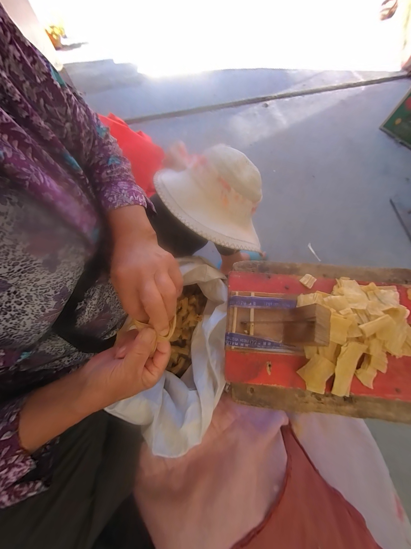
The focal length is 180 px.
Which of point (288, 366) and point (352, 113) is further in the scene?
point (352, 113)

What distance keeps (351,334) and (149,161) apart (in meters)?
0.923

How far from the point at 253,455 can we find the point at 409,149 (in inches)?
65.87

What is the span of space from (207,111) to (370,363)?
1565mm

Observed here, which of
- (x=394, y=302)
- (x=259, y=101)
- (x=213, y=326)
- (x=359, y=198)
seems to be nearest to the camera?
(x=394, y=302)

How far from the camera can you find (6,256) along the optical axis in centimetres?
17.6

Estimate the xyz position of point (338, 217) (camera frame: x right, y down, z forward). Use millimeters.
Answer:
(658, -279, 875)

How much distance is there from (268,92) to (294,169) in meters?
0.888

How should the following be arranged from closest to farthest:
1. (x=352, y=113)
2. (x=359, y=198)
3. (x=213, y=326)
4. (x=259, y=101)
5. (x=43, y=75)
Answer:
1. (x=43, y=75)
2. (x=213, y=326)
3. (x=359, y=198)
4. (x=352, y=113)
5. (x=259, y=101)

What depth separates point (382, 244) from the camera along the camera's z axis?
805mm

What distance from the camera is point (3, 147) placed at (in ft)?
0.485

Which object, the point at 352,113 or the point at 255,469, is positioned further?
the point at 352,113

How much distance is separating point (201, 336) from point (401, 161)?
145.9cm

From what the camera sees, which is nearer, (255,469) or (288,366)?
(288,366)

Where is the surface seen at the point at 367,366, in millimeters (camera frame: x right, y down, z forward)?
(224, 127, 245)

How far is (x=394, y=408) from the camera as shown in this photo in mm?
246

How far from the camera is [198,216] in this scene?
1.154 feet

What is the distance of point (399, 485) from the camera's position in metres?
0.508

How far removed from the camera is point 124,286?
202 mm

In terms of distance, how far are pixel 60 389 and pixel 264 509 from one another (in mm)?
467

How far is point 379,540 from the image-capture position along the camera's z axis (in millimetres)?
447

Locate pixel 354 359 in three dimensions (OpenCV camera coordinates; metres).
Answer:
(0.195, 0.111, 0.233)

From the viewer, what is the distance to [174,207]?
0.346 meters
